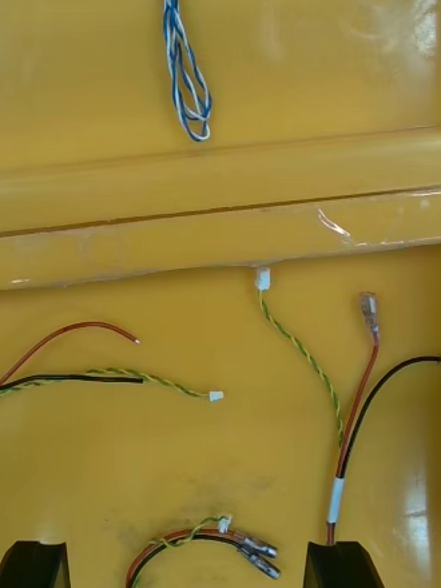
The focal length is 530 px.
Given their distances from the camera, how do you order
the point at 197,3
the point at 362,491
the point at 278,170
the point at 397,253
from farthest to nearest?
the point at 362,491 → the point at 397,253 → the point at 197,3 → the point at 278,170

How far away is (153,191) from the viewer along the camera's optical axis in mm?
150

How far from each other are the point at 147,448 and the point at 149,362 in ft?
0.13

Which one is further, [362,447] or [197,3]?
[362,447]

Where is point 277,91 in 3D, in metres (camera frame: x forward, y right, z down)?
(0.209, 0.022, -0.079)

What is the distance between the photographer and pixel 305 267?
0.22 m

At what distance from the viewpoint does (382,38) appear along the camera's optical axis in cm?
20.8

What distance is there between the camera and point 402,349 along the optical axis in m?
0.23

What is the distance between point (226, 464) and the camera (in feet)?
0.79

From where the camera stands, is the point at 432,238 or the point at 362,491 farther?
the point at 362,491

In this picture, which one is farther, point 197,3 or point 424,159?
point 197,3

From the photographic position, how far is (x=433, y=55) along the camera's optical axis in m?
0.21

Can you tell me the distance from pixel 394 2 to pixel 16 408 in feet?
0.74

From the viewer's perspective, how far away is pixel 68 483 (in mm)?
235

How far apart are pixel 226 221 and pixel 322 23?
0.10m

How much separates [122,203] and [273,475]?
0.498ft

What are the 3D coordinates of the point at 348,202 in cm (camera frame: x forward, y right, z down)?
(15.5, 3.7, -2.6)

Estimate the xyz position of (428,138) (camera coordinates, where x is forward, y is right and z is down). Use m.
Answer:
(0.156, 0.060, -0.045)

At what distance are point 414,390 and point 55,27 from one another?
21.2cm

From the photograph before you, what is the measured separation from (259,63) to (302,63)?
1.7 cm

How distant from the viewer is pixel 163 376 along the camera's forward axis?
0.749ft

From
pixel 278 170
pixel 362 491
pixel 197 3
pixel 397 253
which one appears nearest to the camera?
pixel 278 170

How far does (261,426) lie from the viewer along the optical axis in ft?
0.78
